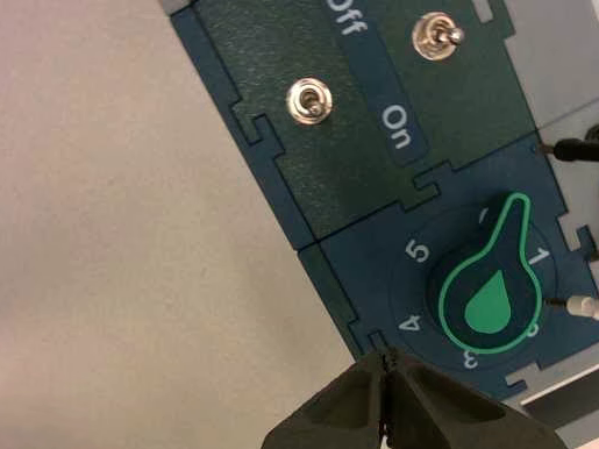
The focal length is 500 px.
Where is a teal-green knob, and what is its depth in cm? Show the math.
Position in the image: (489, 298)
Edges: (430, 281), (532, 270)
Size in the image = √((532 − 430)² + (281 − 270)²) = 103 px
Physical size ≈ 3.9 cm
Depth = focal length × physical size ÷ size in the image = 500 × 3.9 ÷ 103 = 18.9 cm
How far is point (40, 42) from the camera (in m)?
0.26
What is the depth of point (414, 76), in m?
0.19
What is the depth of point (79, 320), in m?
0.29
